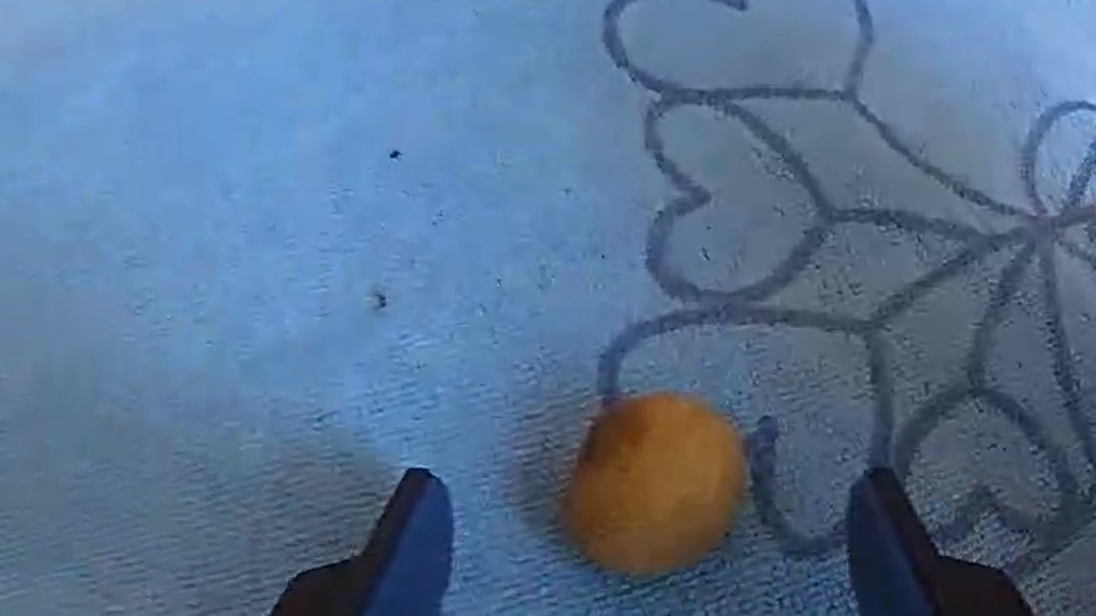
Q1. Is the width of the small yellow-brown fruit at (654, 502) smaller than 1.1 centimeters? True or false?
A1. false

Q2. Relative to where the small yellow-brown fruit at (654, 502) is, is the blue towel at (224, 19) farther from the lens or closer to it?
A2. farther

Q3. To reach the blue towel at (224, 19), which way would the small yellow-brown fruit at (654, 502) need to slide across the image, right or left?
A3. left

Q4. Relative to the photo, should the small yellow-brown fruit at (654, 502) be pushed down or up so it arrives at the blue towel at (224, 19)?
A4. up

